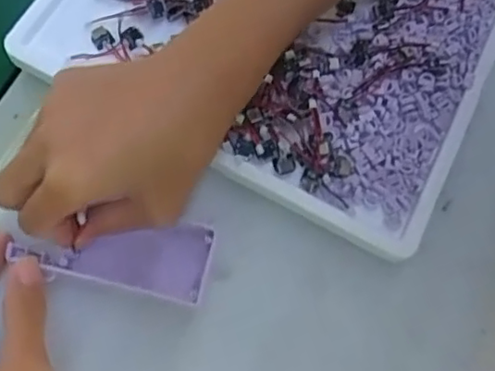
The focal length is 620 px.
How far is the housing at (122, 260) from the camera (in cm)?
33.6
